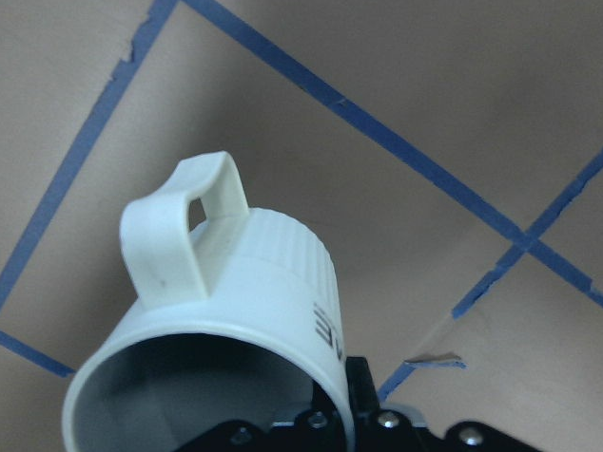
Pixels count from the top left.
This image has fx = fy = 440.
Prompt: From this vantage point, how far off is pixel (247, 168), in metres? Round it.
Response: 0.24

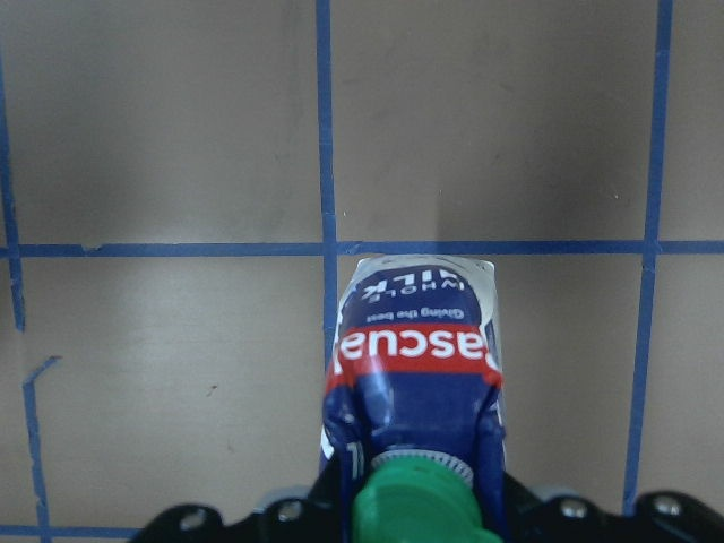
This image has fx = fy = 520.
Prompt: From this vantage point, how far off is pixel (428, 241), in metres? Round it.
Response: 0.39

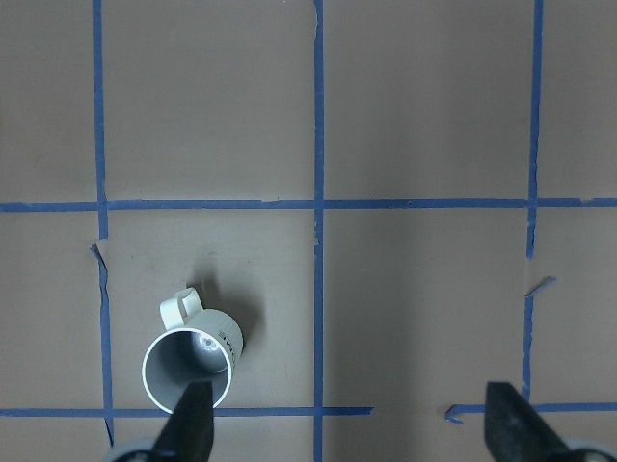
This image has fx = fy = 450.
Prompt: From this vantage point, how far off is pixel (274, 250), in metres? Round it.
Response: 0.50

